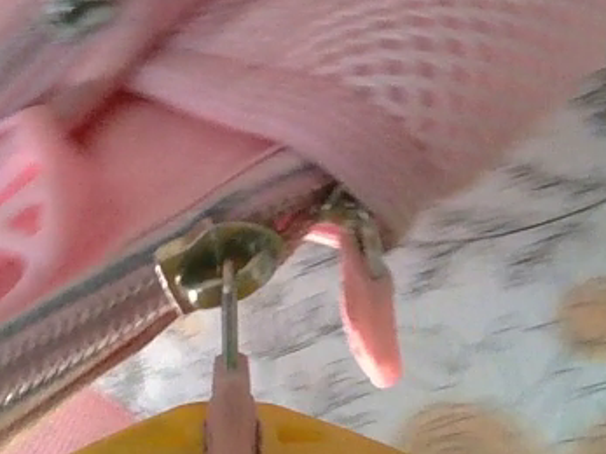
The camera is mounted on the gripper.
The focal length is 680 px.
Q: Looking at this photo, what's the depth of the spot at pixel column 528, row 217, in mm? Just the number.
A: 195
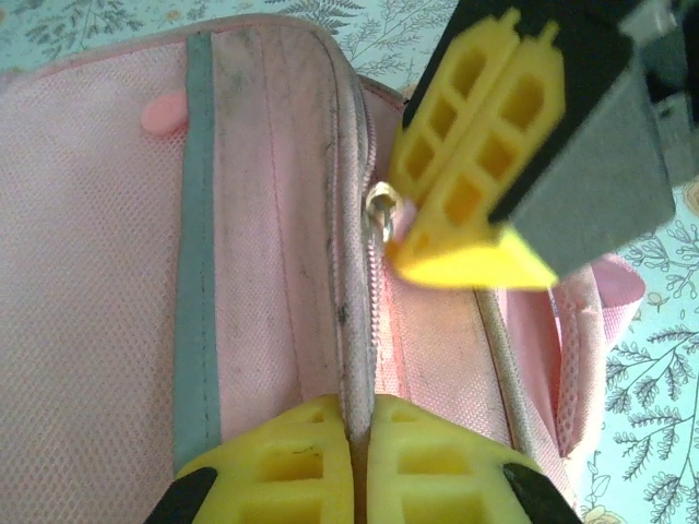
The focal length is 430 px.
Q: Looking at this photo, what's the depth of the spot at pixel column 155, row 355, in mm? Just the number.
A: 102
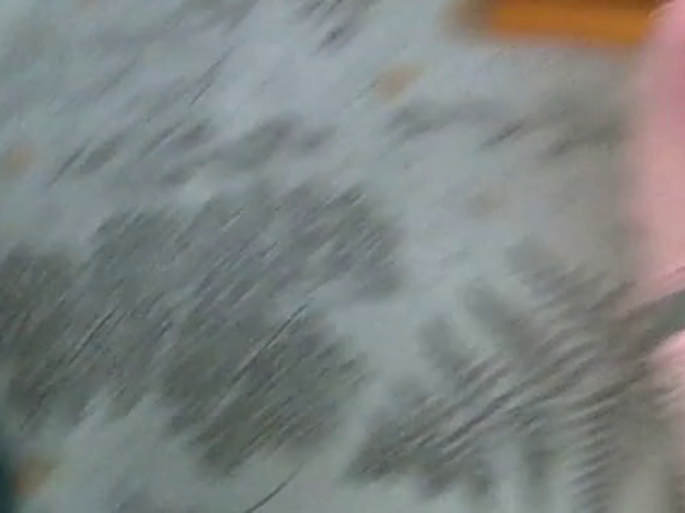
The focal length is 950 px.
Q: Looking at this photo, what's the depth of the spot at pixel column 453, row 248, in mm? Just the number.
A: 300
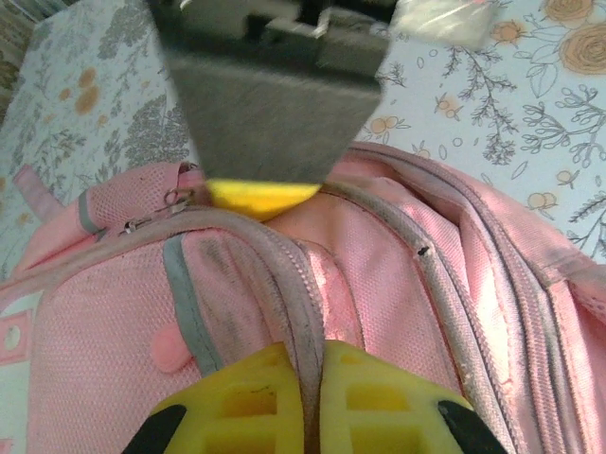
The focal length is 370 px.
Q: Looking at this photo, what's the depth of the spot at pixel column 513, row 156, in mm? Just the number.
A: 223
